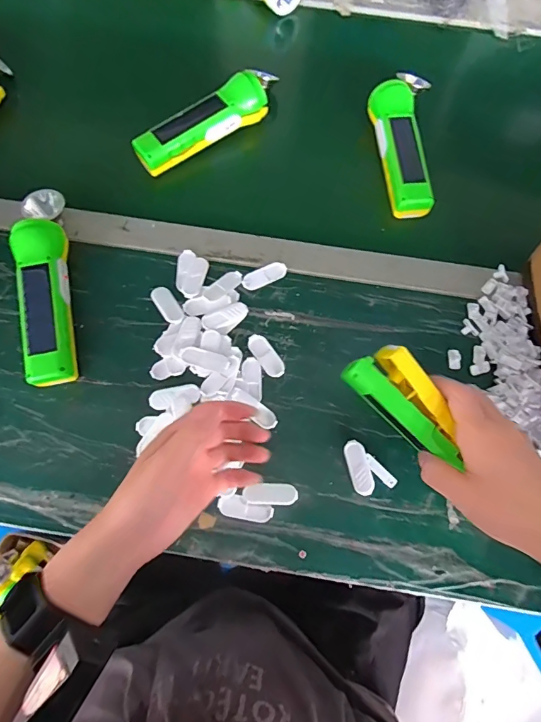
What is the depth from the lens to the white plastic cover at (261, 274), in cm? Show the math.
Edges: (242, 286), (286, 266)
Real span across the line of sight: about 5.3 cm
Span in pixels = sqrt((286 - 242)^2 + (286 - 266)^2) = 48 px
Focal length: about 430 px
Distance = focal length * real span / span in pixels = 430 * 5.3 / 48 = 47.5 cm
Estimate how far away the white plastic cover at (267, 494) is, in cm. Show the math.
Edges: (242, 494), (298, 495)
Real span across the line of sight: about 5.3 cm
Span in pixels = sqrt((298 - 242)^2 + (495 - 494)^2) = 56 px
Distance = focal length * real span / span in pixels = 430 * 5.3 / 56 = 40.7 cm
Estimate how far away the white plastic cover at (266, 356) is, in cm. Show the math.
Edges: (251, 336), (281, 376)
Real span across the line of sight: about 5.2 cm
Span in pixels = sqrt((281 - 251)^2 + (376 - 336)^2) = 50 px
Distance = focal length * real span / span in pixels = 430 * 5.2 / 50 = 44.7 cm
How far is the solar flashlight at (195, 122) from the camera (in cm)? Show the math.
Edges: (142, 165), (278, 78)
Real span across the line of sight: about 19.5 cm
Span in pixels = sqrt((278 - 142)^2 + (165 - 78)^2) = 161 px
Distance = focal length * real span / span in pixels = 430 * 19.5 / 161 = 52.1 cm
